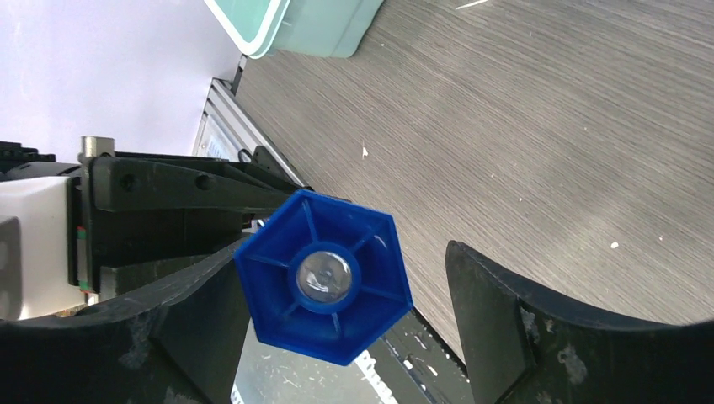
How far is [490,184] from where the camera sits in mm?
352

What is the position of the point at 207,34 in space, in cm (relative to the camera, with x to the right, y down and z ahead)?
(-27.0, -30.0, 64.4)

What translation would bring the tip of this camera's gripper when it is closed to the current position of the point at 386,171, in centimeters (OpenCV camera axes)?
(3.5, -5.5, 28.9)

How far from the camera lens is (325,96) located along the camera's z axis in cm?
50.1

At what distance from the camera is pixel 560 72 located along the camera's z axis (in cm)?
30.4

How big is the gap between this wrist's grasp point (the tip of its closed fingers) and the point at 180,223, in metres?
0.101

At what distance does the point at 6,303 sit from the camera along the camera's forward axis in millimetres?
139

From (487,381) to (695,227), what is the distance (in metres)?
0.256

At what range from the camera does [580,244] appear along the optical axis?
303mm

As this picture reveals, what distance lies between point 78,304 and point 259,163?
1.487 feet

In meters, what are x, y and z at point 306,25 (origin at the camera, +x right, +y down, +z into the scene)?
(-0.053, -0.181, 0.368)

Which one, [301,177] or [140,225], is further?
[301,177]

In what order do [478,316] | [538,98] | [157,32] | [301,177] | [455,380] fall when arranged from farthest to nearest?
[157,32] > [301,177] > [455,380] > [538,98] > [478,316]

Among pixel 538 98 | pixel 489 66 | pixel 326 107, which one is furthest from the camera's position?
pixel 326 107

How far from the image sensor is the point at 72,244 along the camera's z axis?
16.0cm

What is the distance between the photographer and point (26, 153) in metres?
0.248

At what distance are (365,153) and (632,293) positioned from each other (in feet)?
0.988

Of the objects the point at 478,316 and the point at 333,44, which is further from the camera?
the point at 333,44

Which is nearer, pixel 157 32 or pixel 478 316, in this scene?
pixel 478 316

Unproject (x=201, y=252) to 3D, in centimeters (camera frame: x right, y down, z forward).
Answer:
(-8.8, 2.7, 20.3)

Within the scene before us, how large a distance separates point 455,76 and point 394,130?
0.091 meters

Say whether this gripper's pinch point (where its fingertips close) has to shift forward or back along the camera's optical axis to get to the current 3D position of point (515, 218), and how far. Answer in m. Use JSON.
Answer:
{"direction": "forward", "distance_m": 0.188}

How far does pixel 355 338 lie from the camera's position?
117mm

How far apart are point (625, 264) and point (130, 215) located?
1.109 ft

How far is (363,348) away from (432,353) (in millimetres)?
329

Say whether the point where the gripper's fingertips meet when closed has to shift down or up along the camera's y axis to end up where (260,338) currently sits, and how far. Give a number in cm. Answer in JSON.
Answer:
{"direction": "down", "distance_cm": 2.6}

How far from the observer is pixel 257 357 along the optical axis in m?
0.665
